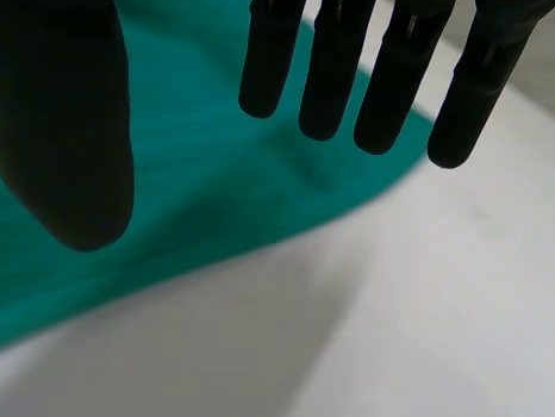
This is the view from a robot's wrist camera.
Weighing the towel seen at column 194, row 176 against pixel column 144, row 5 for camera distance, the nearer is the towel seen at column 194, row 176.
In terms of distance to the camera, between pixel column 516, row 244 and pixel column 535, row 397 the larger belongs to pixel column 516, row 244.
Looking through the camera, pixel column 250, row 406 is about 18.3 centimetres away.
